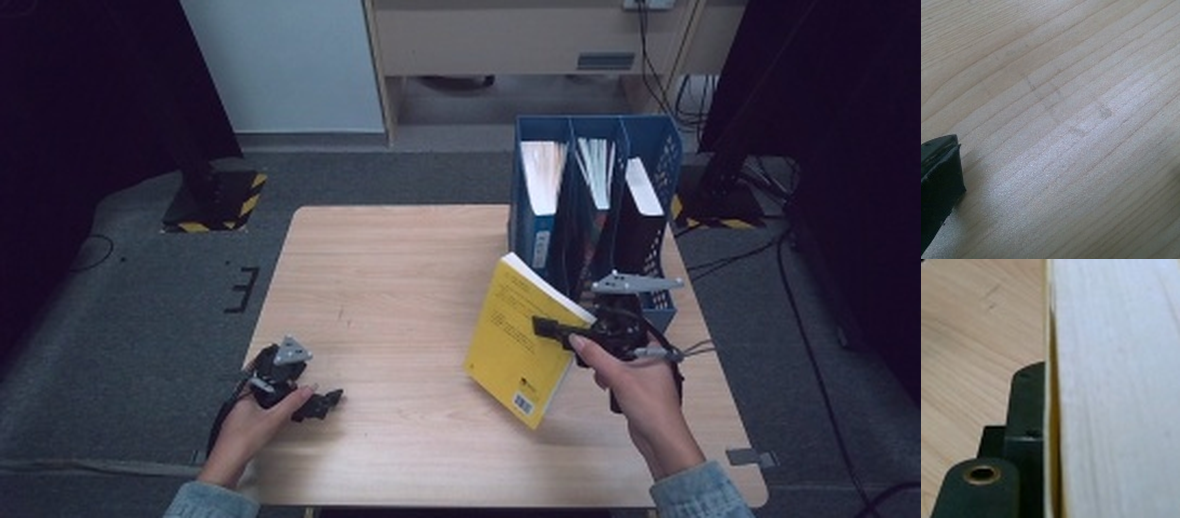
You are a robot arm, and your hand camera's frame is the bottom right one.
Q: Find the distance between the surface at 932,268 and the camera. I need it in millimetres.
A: approx. 562 millimetres
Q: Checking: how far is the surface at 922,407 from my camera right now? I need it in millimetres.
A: approx. 415 millimetres
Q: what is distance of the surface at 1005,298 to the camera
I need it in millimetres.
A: approx. 471 millimetres
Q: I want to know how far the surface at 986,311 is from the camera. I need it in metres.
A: approx. 0.468 metres
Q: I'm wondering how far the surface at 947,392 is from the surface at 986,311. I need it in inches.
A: approx. 4.0 inches
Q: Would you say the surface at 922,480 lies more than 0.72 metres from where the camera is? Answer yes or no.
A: no
